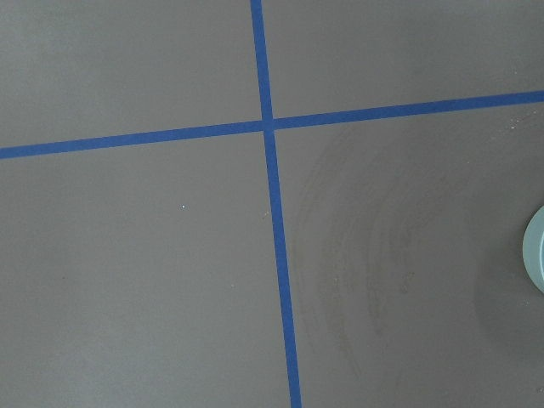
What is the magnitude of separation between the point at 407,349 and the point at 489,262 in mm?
109

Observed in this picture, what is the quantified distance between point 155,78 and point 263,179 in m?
0.139

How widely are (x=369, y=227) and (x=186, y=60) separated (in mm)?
229

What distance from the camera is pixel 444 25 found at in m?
0.357

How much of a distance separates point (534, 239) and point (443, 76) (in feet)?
0.544

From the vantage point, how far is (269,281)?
1.205 ft

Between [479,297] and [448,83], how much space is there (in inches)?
7.73

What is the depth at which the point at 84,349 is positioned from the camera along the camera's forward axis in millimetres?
376

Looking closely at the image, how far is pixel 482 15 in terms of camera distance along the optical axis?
13.98 inches

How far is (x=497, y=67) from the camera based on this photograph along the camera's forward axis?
35.5 centimetres

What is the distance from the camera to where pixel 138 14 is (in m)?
0.367

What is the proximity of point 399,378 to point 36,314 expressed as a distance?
1.145 feet

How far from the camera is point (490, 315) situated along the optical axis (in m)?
0.359

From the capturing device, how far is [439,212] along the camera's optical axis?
0.359 meters

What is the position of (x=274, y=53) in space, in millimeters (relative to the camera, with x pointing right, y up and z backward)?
(3, 140, -363)

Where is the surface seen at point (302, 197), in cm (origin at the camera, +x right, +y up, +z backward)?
(2.8, 0.7, -36.4)

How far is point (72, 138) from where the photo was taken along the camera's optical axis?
37.2 cm

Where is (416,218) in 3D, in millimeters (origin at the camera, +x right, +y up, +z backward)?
(131, -11, -360)
